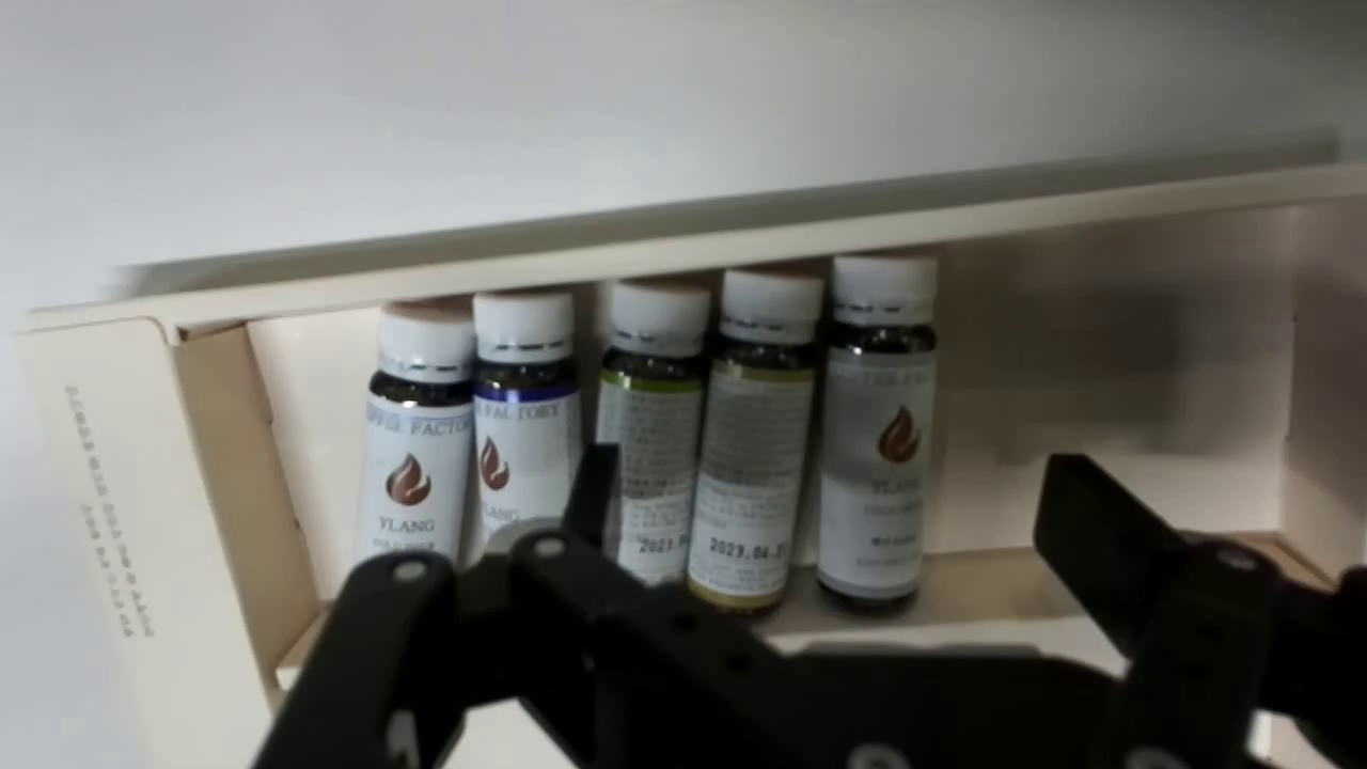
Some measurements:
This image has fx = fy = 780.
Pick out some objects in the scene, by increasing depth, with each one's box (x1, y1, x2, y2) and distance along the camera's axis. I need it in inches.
1. small bottle: [818, 256, 937, 613], 6.6 in
2. small bottle: [597, 282, 710, 584], 6.9 in
3. small bottle: [688, 269, 823, 613], 6.9 in
4. small bottle: [474, 292, 582, 545], 7.0 in
5. small bottle: [356, 299, 475, 563], 7.0 in
6. white cardboard box: [19, 166, 1367, 767], 7.1 in

